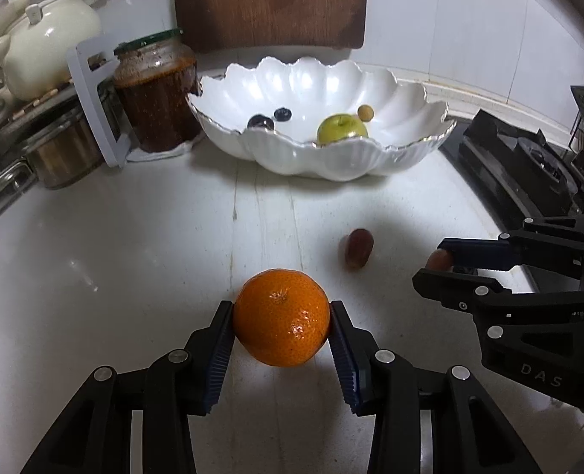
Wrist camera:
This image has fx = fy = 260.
1. Farther one, pixel 209,237 or pixel 199,315?
pixel 209,237
2. How far does the scalloped bowl at 326,160 lie from the point of view of this shot, in centimeters? Just the number.
17.9
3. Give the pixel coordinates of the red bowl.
not in view
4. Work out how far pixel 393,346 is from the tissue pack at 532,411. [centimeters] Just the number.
tissue pack not visible
5. Pixel 167,41 is how far from the camera, in centimeters? Just the number.
19.7
